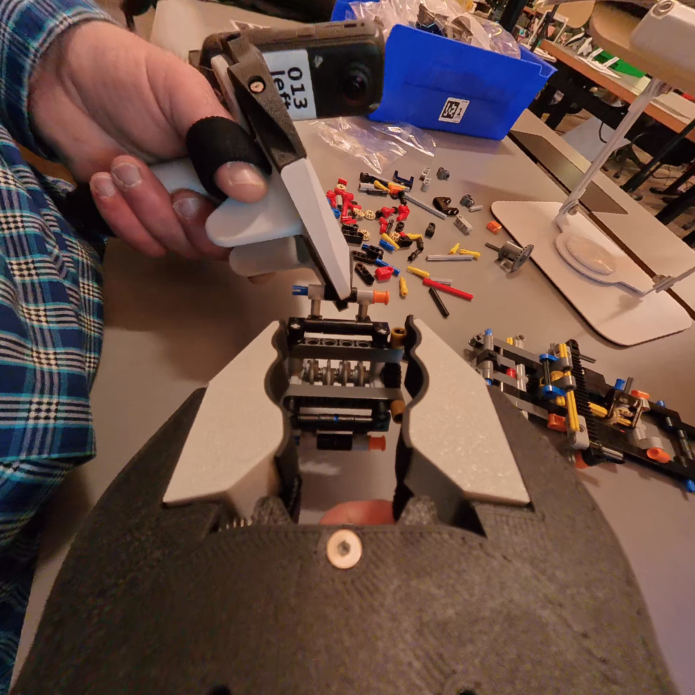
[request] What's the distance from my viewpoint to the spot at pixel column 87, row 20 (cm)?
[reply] Roughly 13.8 centimeters.
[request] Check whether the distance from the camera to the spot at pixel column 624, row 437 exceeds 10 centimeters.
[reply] Yes
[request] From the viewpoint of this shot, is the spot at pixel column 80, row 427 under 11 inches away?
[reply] Yes
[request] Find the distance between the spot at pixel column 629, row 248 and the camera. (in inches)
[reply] 15.9 inches, roughly.
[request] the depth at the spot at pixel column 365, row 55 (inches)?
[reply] Its depth is about 7.0 inches.
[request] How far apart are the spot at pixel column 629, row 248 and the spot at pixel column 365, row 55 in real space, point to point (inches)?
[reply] Just about 17.5 inches.
